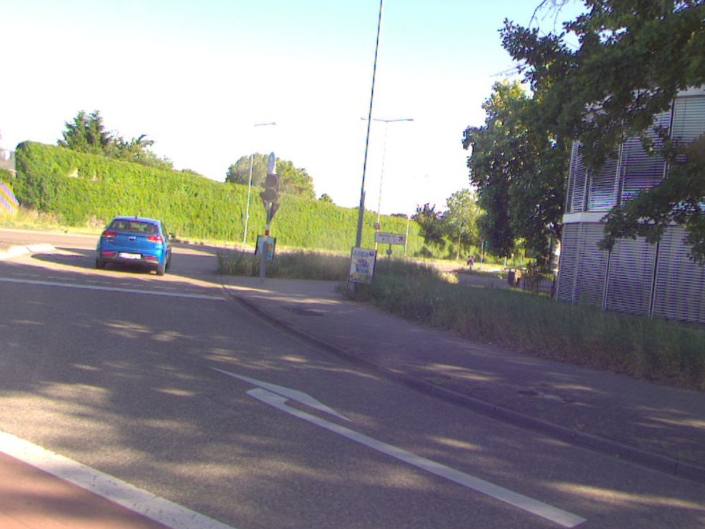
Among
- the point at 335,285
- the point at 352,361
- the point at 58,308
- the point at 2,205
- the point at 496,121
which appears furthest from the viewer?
the point at 2,205

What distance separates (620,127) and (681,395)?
4532 mm

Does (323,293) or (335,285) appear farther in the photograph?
(335,285)

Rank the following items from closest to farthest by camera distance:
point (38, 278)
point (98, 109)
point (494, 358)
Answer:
point (494, 358), point (38, 278), point (98, 109)

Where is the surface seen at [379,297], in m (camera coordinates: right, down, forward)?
(0.67, 0.76, 16.73)

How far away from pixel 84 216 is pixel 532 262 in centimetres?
3837

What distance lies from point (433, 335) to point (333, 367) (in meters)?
3.52

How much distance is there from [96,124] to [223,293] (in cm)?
5683

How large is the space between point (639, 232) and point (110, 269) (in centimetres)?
1428

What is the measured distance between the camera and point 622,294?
61.5 ft

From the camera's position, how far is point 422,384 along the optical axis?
8.37 meters

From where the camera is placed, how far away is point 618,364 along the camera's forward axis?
10.3 meters

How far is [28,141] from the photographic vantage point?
178 feet

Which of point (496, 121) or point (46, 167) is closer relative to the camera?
point (496, 121)

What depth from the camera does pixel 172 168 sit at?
66.1 m

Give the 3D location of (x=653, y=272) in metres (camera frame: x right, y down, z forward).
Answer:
(7.91, 0.19, 17.83)

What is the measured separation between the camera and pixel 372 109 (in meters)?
18.7

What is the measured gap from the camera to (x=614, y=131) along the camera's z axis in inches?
446

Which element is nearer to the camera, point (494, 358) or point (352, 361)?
point (352, 361)

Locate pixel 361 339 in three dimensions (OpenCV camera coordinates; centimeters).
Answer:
(17, 115, 1121)

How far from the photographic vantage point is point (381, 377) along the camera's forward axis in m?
9.04

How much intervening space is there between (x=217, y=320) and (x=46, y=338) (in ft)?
12.3

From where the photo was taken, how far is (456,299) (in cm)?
1417
